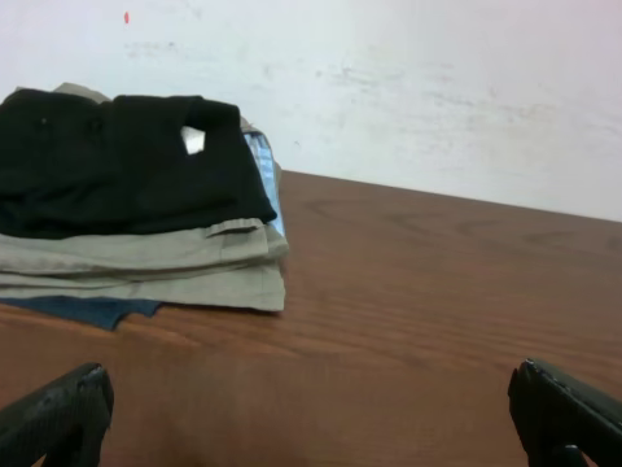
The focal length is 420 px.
how far away is the pale wall at (439,90) from the spot at pixel (136,130)
(in meters) A rough figure will do. Just the number. 0.40
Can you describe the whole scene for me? A pile of folded clothes or fabric sits on the left side of a brown wood-grain surface, with a black piece on top of khaki and blue ones. Behind it is a scuffed white wall. Two dark gripper fingers show at the lower corners, and the right side of the surface is empty.
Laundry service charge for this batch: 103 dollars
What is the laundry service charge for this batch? 103 dollars
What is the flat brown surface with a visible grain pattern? A wooden tabletop
Tell me the distance between the spot at pixel (542,323) and the spot at pixel (250,140). (in meters) A rough figure will do. Just the number. 0.35
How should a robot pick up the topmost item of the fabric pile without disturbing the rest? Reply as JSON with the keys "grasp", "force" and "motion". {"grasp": "pinch only the top layer of fabric", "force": "gentle but firm enough not to slip", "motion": "lift slowly straight up so the layers below stay in place"}
How much further away from here is the spot at pixel (250,140) than the spot at pixel (36,341)? (in meters) A rough figure will do. Just the number. 0.16
